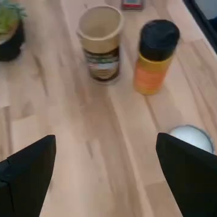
How far ahead of your fingertips is the black-capped orange jar located at (155, 56), counting only the way the gripper faces (cm)? Digits only. Answer: 13.7
If I want the jaws centered on the tan-topped jar located at (101, 42) vertically in the wrist view, how far up or down do I go (cm)? Answer: up: 5.2
Relative to the gripper, how far over to the left or right is the black-capped orange jar located at (155, 56) (cm)? Answer: right: 6.5
how much further does the gripper need to advance to be level with the tan-topped jar located at (101, 42)
[cm] Digits only. Answer: 15.0
